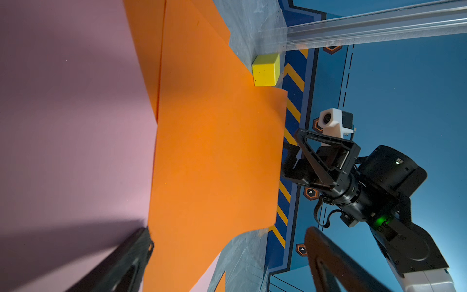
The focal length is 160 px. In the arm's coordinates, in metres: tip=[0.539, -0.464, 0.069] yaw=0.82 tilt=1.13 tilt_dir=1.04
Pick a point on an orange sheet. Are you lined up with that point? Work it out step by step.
Orange sheet: pixel (221, 120)
Going straight down, the gripper lands at: (170, 212)
Offset right in the picture ~ 0.069 m
Offset up in the picture ~ 0.052 m
Picture right, in the arm's axes = (cos(yaw), sin(yaw)) = (cos(0.82), sin(0.82)) = (0.682, 0.731)
Picture up, in the arm's axes = (-sin(yaw), cos(yaw)) = (-0.731, 0.682)
Move = offset right * picture right + offset up * picture up = 0.069 * (0.682, 0.731) + 0.052 * (-0.731, 0.682) = (0.009, 0.086) m
Target = tip + move = (0.539, -0.464) + (0.009, 0.086) = (0.548, -0.378) m
Distance to move = sqrt(0.009**2 + 0.086**2) = 0.086 m
Lined up (within 0.02 m)? 0.086 >= 0.02, so no
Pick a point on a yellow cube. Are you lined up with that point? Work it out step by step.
Yellow cube: pixel (266, 68)
Going straight down, the gripper lands at: (170, 212)
Offset right in the picture ~ 0.154 m
Offset up in the picture ~ 0.105 m
Picture right, in the arm's axes = (cos(yaw), sin(yaw)) = (cos(0.82), sin(0.82)) = (0.682, 0.731)
Picture up, in the arm's axes = (-sin(yaw), cos(yaw)) = (-0.731, 0.682)
Move = offset right * picture right + offset up * picture up = 0.154 * (0.682, 0.731) + 0.105 * (-0.731, 0.682) = (0.028, 0.184) m
Target = tip + move = (0.539, -0.464) + (0.028, 0.184) = (0.567, -0.280) m
Distance to move = sqrt(0.028**2 + 0.184**2) = 0.186 m
Lined up (within 0.02 m)? 0.186 >= 0.02, so no
